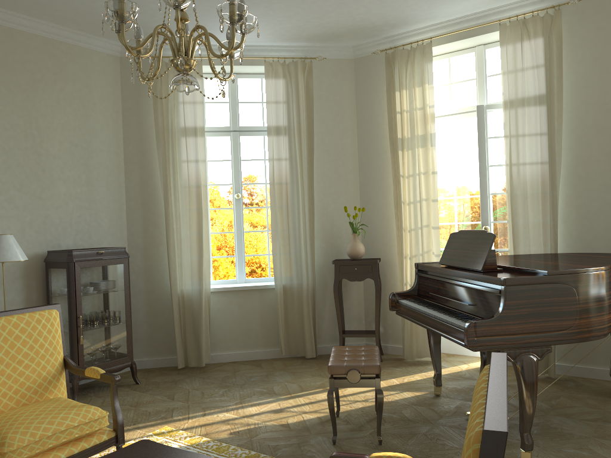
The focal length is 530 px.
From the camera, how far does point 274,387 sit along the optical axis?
197 inches

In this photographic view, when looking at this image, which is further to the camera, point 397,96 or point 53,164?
point 397,96

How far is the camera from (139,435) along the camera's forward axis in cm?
397

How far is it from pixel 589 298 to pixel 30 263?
472cm

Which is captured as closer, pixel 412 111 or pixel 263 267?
pixel 412 111

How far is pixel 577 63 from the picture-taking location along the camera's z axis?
16.1 ft

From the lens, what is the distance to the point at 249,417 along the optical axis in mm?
4255

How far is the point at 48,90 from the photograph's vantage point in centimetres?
523

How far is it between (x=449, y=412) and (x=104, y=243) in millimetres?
3843

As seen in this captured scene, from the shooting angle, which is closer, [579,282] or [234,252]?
[579,282]

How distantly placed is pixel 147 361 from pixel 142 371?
0.46ft

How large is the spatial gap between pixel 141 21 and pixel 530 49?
3.77 m

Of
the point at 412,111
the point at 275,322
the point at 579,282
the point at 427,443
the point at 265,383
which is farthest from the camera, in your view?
the point at 275,322

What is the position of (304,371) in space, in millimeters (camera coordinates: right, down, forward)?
(-16, 1490, 5541)

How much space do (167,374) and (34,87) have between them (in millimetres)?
3175

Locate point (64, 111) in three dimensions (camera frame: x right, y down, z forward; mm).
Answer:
(-2443, -1187, 5355)

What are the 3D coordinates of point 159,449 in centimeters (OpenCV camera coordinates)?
(-69, 104, 249)

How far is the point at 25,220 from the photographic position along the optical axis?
501cm

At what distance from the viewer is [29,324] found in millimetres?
3138

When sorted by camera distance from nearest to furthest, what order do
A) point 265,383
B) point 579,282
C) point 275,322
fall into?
point 579,282 → point 265,383 → point 275,322

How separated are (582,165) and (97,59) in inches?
197

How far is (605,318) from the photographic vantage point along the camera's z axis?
334 centimetres

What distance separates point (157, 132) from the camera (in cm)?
579
